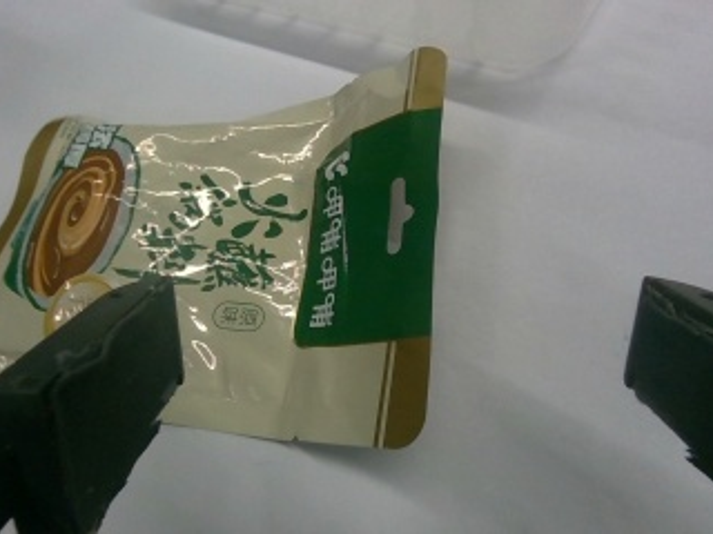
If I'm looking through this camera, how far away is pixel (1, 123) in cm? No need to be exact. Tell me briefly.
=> Looks like 24 centimeters.
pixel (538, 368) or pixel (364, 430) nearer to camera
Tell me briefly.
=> Pretty sure it's pixel (364, 430).
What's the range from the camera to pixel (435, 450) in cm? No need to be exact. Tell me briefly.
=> Around 13 centimeters.
